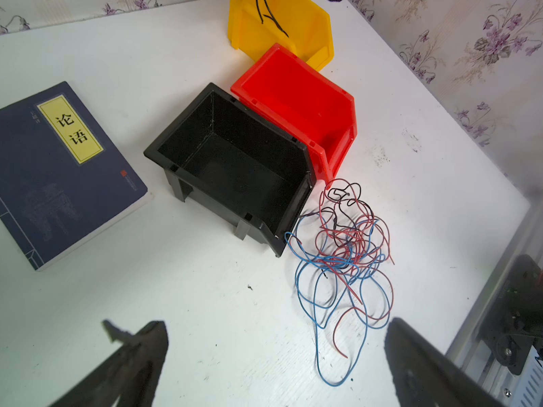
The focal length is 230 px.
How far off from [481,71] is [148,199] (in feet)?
2.409

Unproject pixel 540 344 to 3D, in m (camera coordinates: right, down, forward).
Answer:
(0.418, 0.205, 0.347)

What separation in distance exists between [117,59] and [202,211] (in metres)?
0.262

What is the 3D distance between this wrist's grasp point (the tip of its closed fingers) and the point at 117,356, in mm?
56

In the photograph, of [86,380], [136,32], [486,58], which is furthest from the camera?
[486,58]

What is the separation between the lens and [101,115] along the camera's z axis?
31.4 cm

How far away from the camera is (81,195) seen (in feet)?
0.875

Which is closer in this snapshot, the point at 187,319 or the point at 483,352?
the point at 187,319

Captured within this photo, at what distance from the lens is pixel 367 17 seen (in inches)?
25.14

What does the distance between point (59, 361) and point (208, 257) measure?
16.0cm

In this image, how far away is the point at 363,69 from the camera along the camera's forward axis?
1.612 ft

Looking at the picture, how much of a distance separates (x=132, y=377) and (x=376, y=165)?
1.389 ft

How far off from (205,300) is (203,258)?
46 millimetres

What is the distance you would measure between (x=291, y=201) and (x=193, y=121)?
150 mm

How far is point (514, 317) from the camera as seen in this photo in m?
0.354

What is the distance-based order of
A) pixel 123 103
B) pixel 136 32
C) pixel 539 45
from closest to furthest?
pixel 123 103 → pixel 136 32 → pixel 539 45

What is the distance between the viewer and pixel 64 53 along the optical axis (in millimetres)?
331

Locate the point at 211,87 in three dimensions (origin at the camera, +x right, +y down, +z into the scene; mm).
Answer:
(-72, -133, 279)

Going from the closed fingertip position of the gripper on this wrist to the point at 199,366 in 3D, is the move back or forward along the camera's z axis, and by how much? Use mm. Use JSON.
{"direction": "forward", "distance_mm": 154}

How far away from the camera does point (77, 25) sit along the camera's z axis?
35.1 centimetres

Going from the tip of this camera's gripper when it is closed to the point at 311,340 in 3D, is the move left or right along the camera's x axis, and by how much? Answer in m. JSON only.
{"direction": "right", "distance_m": 0.048}

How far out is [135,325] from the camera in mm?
248

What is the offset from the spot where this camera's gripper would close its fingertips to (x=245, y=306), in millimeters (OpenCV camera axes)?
(-34, 67, 183)

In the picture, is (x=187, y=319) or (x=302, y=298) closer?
(x=187, y=319)

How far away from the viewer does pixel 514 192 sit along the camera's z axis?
0.481 m

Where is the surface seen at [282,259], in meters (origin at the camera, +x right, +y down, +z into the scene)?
(0.015, 0.071, 0.309)
